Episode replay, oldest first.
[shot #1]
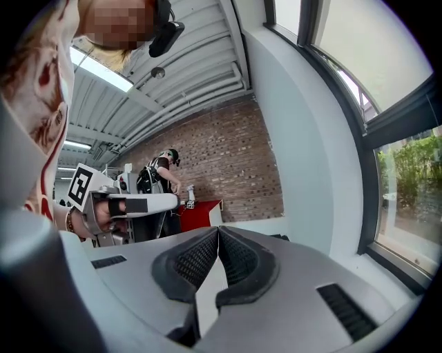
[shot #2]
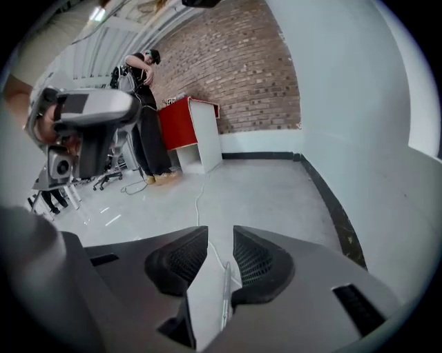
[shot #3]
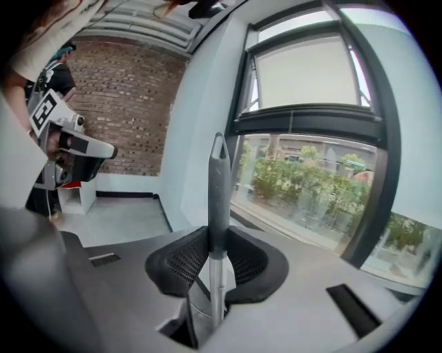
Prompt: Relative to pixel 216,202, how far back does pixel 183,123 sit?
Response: Approximately 0.73 metres.

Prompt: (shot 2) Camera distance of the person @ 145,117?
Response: It's 0.71 metres away.

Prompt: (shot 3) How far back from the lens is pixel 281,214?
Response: It's 0.52 metres away.

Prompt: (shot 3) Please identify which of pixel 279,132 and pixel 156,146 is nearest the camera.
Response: Pixel 279,132, it seems.

